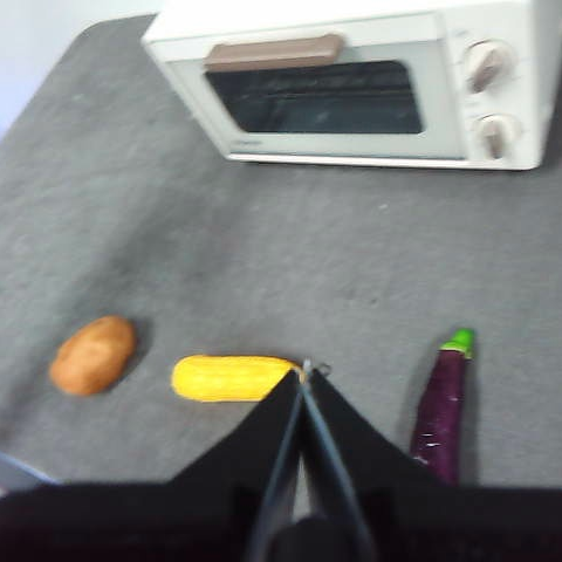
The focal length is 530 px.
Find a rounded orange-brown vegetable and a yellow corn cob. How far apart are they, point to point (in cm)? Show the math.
Rounded orange-brown vegetable: at (89, 362), depth ~ 54.1 cm
Yellow corn cob: at (200, 377), depth ~ 49.2 cm
Gap across the image ~ 12.3 cm
Depth gap = 54.1 - 49.2 = 4.9 cm
Straight-line distance = sqrt(gap across the image**2 + depth gap**2) = sqrt(12.3**2 + 4.9**2) = 13.2 cm
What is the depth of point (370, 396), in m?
0.47
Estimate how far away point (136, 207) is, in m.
0.72
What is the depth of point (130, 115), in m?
0.83
